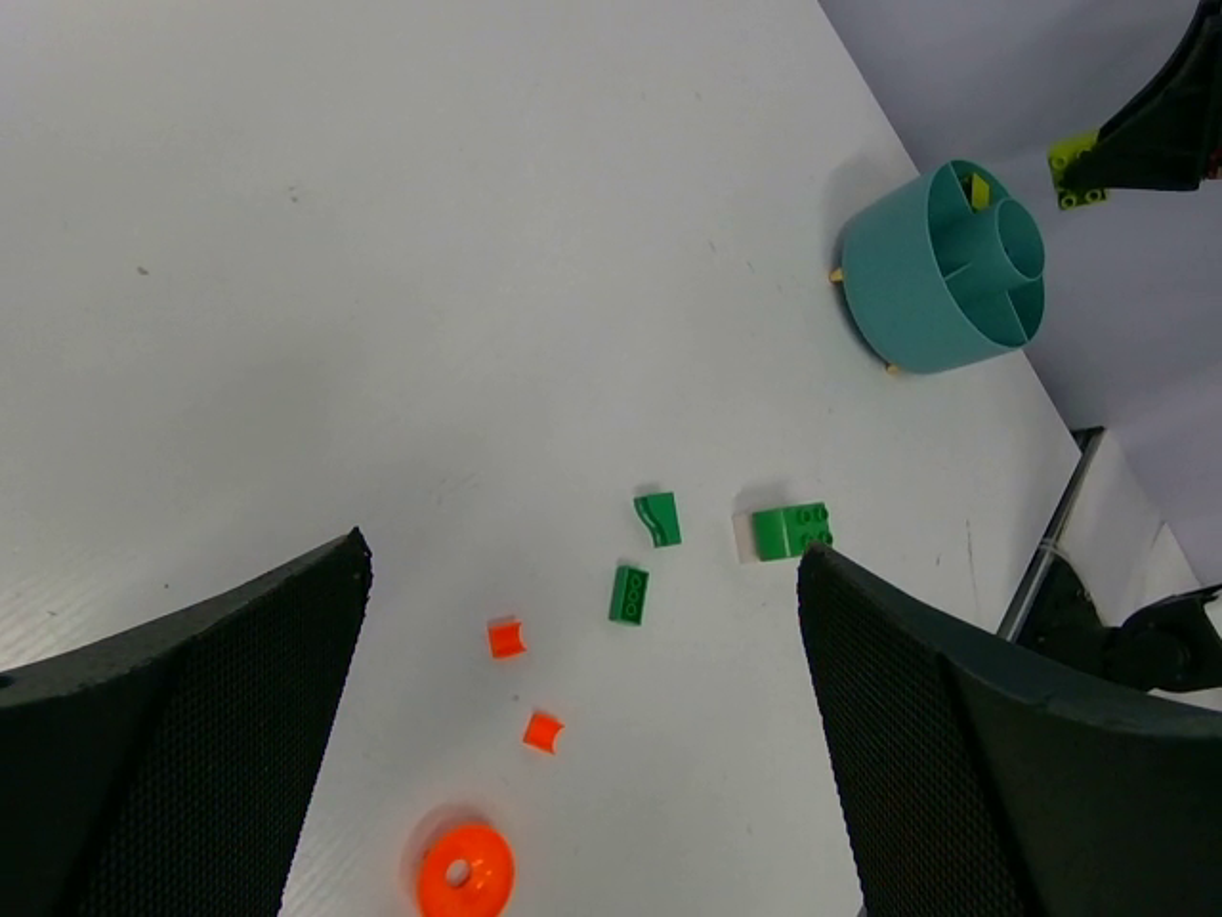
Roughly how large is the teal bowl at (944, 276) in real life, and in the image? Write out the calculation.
True size ≈ 14.5 cm
Opposite edges: (852, 316), (1037, 230)
Size in pixels = sqrt((1037 - 852)^2 + (316 - 230)^2) = 204 px
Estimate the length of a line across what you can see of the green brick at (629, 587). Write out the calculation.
True size ≈ 3.1 cm
Opposite edges: (624, 623), (633, 568)
Size in pixels = sqrt((633 - 624)^2 + (623 - 568)^2) = 56 px
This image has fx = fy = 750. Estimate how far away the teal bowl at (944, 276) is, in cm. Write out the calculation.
Depth = focal length * true size / size in pixels = 750 * 14.5 / 204 = 53.3 cm
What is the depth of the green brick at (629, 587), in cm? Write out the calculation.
Depth = focal length * true size / size in pixels = 750 * 3.1 / 56 = 41.5 cm
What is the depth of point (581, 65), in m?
0.494
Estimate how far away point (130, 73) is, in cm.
34.5
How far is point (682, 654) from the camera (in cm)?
45.0
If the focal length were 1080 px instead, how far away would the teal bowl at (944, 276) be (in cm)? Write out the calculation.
Depth = focal length * true size / size in pixels = 1080 * 14.5 / 204 = 76.8 cm
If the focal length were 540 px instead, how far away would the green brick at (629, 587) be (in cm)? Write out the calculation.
Depth = focal length * true size / size in pixels = 540 * 3.1 / 56 = 29.9 cm
